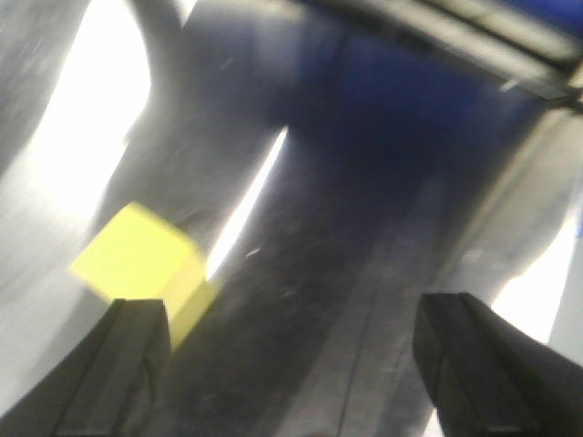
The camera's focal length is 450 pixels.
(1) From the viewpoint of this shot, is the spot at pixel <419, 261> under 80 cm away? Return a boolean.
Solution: true
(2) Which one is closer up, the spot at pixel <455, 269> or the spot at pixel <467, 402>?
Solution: the spot at pixel <467, 402>
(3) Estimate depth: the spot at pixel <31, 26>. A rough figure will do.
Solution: 51 cm
